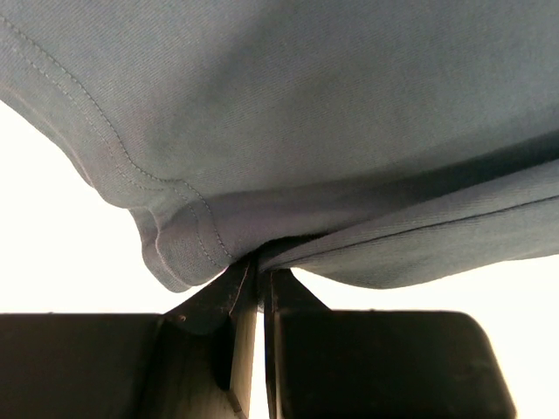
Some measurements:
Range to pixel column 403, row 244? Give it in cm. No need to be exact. Approximately 13 cm.
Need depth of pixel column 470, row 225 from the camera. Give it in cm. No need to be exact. It's 12 cm away.
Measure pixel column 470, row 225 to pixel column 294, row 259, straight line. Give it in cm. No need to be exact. The distance is about 6 cm.
